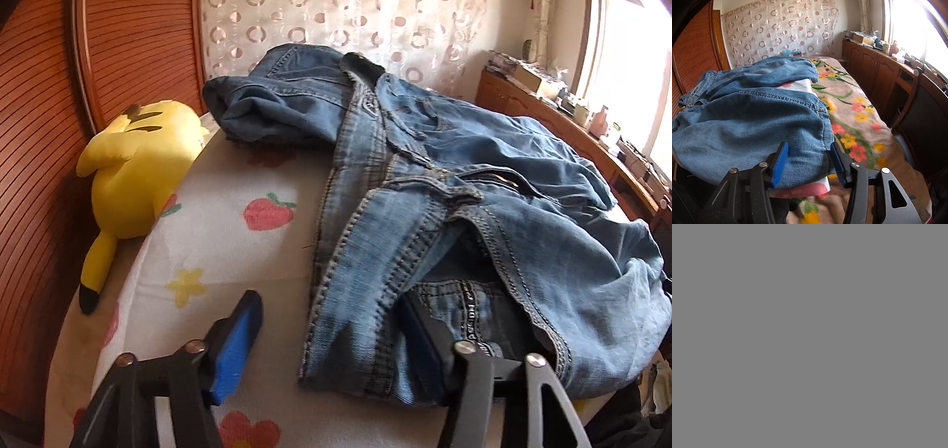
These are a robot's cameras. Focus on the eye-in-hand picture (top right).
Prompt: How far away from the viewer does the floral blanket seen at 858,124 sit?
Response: Approximately 0.413 meters.

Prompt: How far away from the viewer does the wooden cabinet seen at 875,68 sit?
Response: Approximately 1.024 meters.

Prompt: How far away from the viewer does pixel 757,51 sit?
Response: Approximately 1.657 meters.

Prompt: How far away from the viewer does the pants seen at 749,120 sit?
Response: Approximately 0.136 meters.

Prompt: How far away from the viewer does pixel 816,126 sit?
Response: Approximately 0.123 meters.

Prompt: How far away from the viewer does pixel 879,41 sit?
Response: Approximately 1.034 meters.

